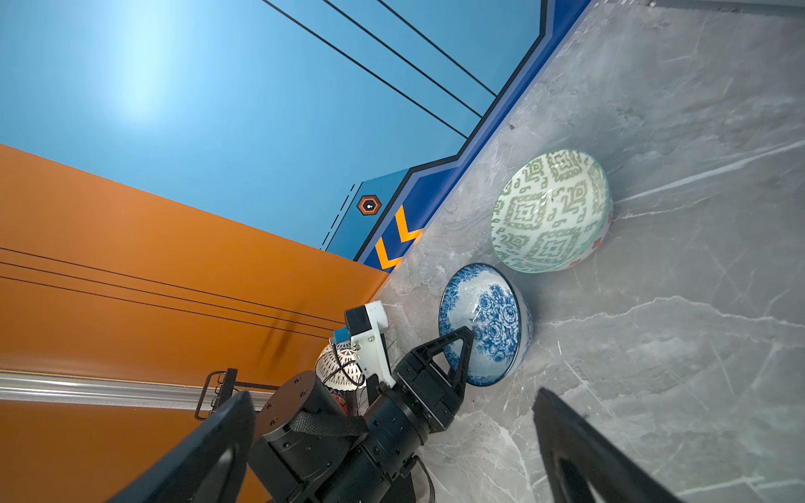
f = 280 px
Horizontally, the gripper falls on this side of the pale green patterned bowl at (x=551, y=215) in the photo: left
In this shot, the vertical image direction of the pale green patterned bowl at (x=551, y=215) with respect to the white-blue floral bowl at (x=482, y=301) is up.
Looking at the white-blue floral bowl at (x=482, y=301), you'd find the gripper off to the left in this shot.
